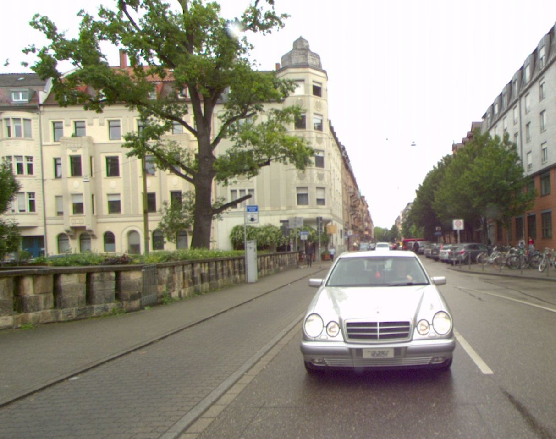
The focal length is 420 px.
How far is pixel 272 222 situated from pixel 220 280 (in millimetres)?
26705

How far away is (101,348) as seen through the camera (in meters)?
7.70

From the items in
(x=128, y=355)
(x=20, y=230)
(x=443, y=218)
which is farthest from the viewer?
(x=443, y=218)

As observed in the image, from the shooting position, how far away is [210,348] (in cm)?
734

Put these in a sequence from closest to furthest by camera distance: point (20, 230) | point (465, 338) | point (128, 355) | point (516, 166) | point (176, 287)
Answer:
point (465, 338) < point (128, 355) < point (176, 287) < point (20, 230) < point (516, 166)

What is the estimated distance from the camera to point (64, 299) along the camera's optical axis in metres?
9.65

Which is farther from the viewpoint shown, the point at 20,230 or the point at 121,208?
the point at 121,208

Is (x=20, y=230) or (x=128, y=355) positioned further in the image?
(x=20, y=230)

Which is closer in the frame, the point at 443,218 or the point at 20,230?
the point at 20,230

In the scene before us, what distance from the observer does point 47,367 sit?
666 centimetres

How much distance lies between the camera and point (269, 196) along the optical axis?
140 feet

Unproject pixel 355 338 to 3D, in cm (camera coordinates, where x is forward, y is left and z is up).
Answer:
(422, -84, -124)

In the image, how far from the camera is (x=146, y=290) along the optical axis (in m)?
11.9

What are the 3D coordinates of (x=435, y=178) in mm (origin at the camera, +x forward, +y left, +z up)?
(55553, -22360, 5963)

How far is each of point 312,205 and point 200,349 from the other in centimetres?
3385

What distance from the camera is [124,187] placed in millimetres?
46216

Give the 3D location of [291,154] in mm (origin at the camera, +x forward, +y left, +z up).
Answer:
(26822, -1267, 3978)

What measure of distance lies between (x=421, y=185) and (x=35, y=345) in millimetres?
56610

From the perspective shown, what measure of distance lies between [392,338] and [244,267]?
14365 mm

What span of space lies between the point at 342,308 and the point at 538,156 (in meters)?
36.3

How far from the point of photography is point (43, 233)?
47966 millimetres

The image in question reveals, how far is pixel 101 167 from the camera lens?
4685cm

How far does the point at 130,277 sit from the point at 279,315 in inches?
135
